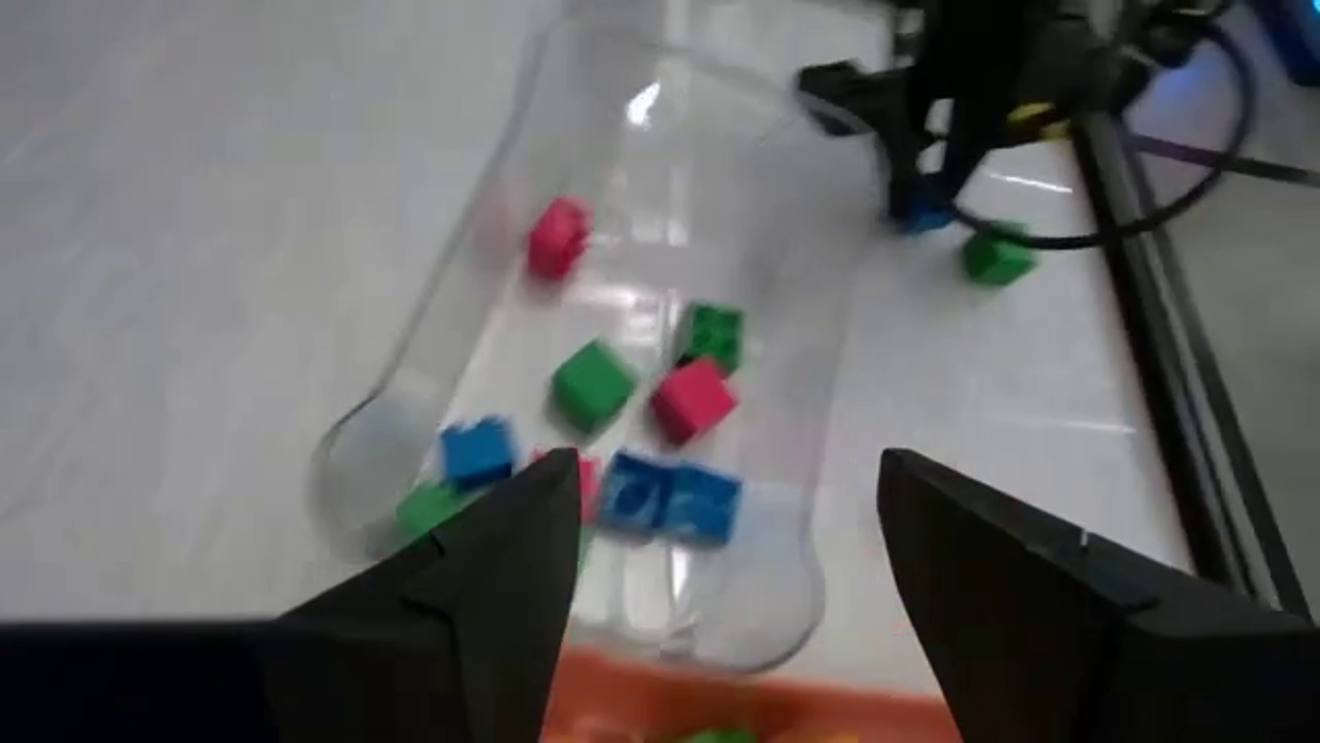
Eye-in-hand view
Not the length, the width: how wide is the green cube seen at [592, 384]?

Best guess: 38 mm.

